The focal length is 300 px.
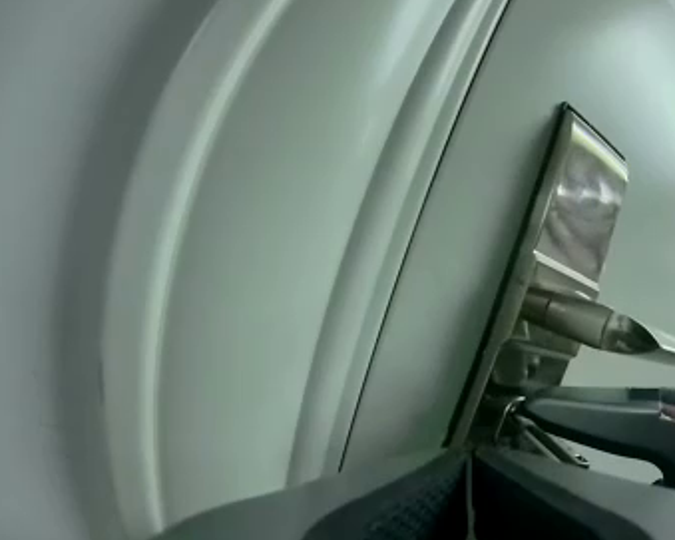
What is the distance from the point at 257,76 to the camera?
0.113m

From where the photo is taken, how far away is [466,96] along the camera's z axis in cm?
14.0

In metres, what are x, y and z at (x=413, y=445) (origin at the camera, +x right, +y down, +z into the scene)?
(0.038, 0.103, 0.156)

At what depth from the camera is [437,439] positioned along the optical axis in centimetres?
15.6

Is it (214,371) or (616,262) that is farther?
(616,262)

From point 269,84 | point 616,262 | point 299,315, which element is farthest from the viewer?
point 616,262

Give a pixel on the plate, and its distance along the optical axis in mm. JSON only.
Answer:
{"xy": [578, 220], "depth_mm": 140}

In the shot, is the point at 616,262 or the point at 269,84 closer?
the point at 269,84

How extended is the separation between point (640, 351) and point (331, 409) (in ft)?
0.530

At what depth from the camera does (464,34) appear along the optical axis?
132mm

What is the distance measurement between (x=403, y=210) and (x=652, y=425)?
0.519ft

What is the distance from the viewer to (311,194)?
0.129 metres

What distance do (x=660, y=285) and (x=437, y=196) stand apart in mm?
239

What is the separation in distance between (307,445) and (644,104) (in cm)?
34.8

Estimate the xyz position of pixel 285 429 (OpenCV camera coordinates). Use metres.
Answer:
(-0.029, 0.076, 0.143)

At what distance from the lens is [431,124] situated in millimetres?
137

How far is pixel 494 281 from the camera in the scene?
0.150m

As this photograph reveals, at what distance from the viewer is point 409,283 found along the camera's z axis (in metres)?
0.148
